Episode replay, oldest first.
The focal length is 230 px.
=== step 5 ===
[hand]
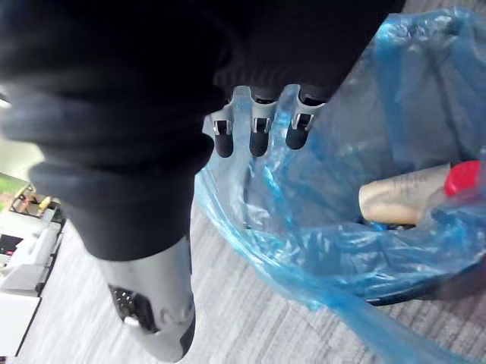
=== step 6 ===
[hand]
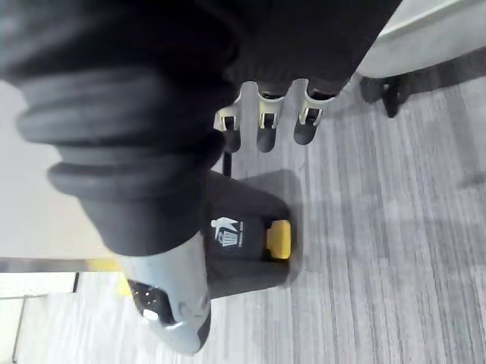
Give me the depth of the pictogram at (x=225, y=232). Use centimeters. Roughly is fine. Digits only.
51
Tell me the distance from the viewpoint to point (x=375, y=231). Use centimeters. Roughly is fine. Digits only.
59
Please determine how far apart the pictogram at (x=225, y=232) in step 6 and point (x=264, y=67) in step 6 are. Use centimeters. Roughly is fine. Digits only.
46
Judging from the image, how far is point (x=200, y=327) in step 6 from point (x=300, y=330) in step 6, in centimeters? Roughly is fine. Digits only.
75
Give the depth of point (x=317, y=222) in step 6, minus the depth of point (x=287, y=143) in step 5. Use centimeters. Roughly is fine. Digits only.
56
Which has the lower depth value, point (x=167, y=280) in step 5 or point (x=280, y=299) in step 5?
point (x=167, y=280) in step 5
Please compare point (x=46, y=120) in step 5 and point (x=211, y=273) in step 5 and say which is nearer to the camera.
point (x=46, y=120) in step 5
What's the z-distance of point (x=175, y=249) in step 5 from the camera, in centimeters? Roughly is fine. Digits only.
6
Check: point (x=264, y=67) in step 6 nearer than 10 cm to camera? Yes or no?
yes
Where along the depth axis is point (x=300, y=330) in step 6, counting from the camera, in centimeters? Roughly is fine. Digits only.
69
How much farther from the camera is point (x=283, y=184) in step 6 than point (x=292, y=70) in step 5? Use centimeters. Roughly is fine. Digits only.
79
